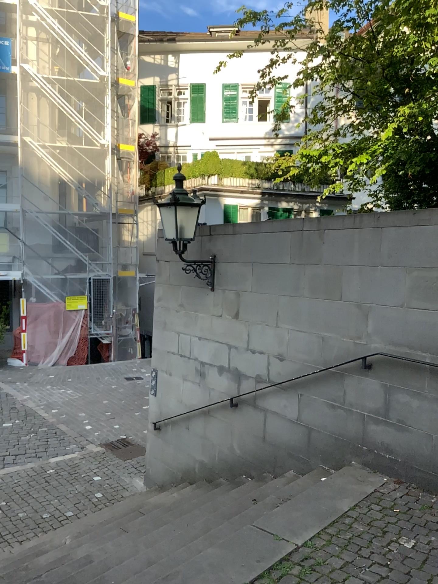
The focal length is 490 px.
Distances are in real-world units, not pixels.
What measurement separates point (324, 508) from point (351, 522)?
0.76 feet

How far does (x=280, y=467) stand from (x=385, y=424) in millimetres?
1191

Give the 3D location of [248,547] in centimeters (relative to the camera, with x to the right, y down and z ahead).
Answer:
(18, 153, 286)

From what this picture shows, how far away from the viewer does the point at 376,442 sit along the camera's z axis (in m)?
3.79

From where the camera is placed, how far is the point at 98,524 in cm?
433

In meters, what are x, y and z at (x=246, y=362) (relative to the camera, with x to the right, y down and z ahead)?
(0.29, 0.79, 5.00)

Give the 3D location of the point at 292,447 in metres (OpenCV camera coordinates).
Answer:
(0.67, 1.47, 4.45)

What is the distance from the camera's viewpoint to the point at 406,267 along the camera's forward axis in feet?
11.9

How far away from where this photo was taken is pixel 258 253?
16.1ft

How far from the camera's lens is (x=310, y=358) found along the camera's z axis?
4.38m

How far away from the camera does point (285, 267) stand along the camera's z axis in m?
4.64

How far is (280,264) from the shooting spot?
15.4 feet

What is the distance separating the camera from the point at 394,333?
371 centimetres

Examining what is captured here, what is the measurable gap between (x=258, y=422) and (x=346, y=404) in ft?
3.46

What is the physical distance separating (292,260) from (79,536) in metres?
3.13

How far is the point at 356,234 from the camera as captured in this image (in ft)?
13.2
